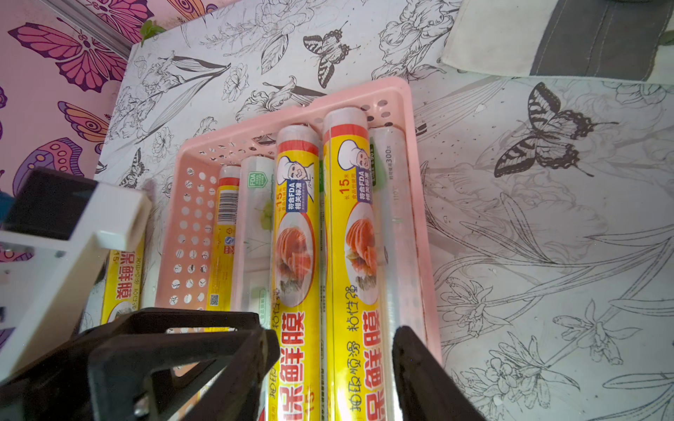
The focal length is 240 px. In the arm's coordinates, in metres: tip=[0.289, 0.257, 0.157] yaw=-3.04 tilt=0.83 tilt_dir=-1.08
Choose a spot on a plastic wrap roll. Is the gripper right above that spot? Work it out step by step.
Plastic wrap roll: pixel (354, 318)
Spot straight below the gripper: (375, 317)
Gap right in the image: about -0.012 m
Gap up in the image: about 0.000 m
Image right, in the arm's axes = (cos(yaw), sin(yaw)) = (cos(-3.04), sin(-3.04)) = (-0.995, -0.101)
Image up, in the arm's axes = (-sin(yaw), cos(yaw)) = (0.101, -0.995)
Move = gap right * image right + gap up * image up = -0.012 * (-0.995, -0.101) + 0.000 * (0.101, -0.995) = (0.012, 0.001) m
Target = tip + move = (0.289, 0.257) + (0.012, 0.001) = (0.301, 0.258) m
Distance to move = sqrt(0.012^2 + 0.001^2) = 0.012 m
Lined up (within 0.02 m)? 0.012 < 0.02, so yes
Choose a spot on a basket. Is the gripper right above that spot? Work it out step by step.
Basket: pixel (382, 97)
Spot straight below the gripper: (375, 317)
Gap right in the image: about 0.015 m
Gap up in the image: about 0.157 m
Image right, in the arm's axes = (cos(yaw), sin(yaw)) = (cos(-3.04), sin(-3.04)) = (-0.995, -0.101)
Image up, in the arm's axes = (-sin(yaw), cos(yaw)) = (0.101, -0.995)
Move = gap right * image right + gap up * image up = 0.015 * (-0.995, -0.101) + 0.157 * (0.101, -0.995) = (0.001, -0.158) m
Target = tip + move = (0.289, 0.257) + (0.001, -0.158) = (0.290, 0.099) m
Distance to move = sqrt(0.001^2 + (-0.158)^2) = 0.158 m
Lined up (within 0.02 m)? 0.158 >= 0.02, so no
